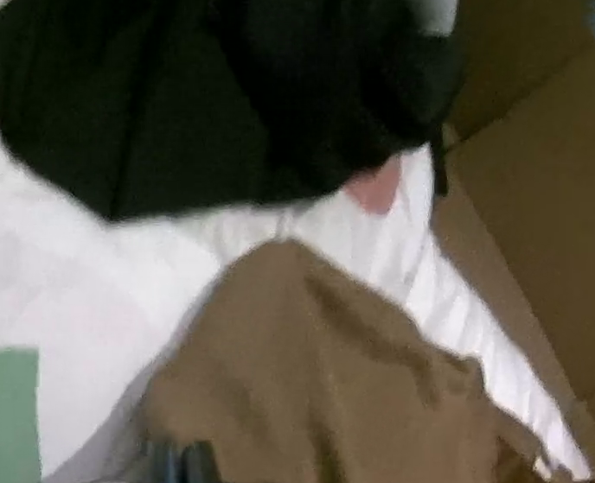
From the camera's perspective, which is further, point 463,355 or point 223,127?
point 463,355

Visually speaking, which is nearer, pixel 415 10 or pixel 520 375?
pixel 415 10

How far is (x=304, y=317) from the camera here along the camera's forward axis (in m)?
0.322

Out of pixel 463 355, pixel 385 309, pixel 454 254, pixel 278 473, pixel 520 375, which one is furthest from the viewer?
pixel 454 254

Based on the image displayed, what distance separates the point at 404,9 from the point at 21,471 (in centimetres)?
33.2

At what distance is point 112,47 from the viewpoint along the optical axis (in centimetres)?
30.0

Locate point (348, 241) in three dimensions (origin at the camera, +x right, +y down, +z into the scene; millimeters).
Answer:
(29, 0, 370)

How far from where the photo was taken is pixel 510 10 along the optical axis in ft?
1.950

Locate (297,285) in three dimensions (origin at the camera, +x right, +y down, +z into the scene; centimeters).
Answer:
(0.0, 2.2, 32.5)

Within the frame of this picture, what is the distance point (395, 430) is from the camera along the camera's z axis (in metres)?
0.343

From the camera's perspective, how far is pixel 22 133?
0.278m

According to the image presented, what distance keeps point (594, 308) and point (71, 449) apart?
1.871 ft

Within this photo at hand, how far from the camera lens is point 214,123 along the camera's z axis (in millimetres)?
307

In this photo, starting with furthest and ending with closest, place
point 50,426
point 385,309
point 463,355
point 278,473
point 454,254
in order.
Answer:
point 454,254 > point 463,355 > point 385,309 > point 278,473 > point 50,426

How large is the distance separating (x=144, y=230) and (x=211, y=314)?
0.053m

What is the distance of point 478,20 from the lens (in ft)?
2.020

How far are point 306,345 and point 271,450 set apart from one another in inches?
2.37

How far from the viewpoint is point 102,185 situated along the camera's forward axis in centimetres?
29.0

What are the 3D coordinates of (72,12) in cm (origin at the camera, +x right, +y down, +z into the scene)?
(-10.9, -11.8, 29.7)

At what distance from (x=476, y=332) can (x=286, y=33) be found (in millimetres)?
268

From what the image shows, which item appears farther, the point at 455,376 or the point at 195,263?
the point at 455,376

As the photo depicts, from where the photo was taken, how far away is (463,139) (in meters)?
0.676

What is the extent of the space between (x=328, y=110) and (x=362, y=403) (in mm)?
152
